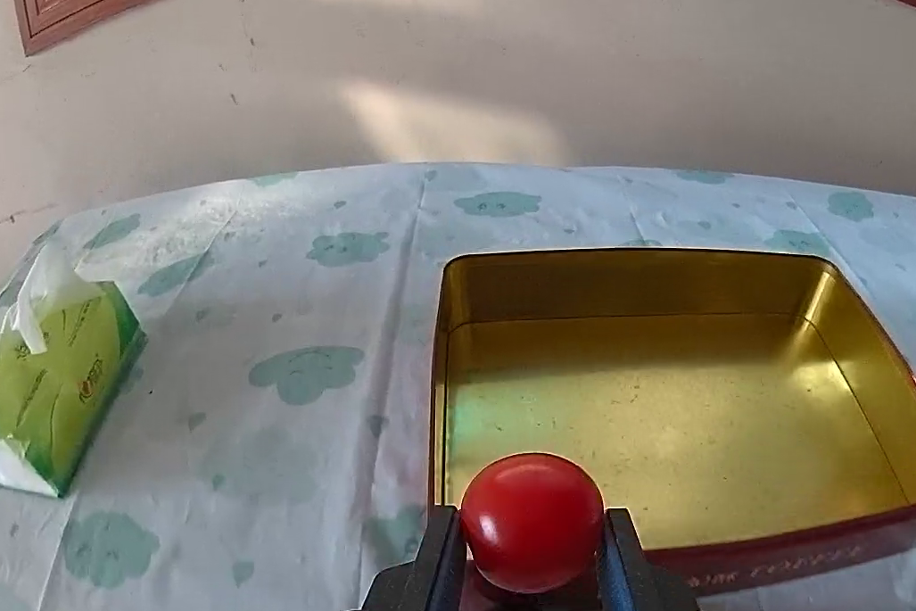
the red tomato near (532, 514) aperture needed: 29 millimetres
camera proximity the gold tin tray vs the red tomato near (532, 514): the red tomato
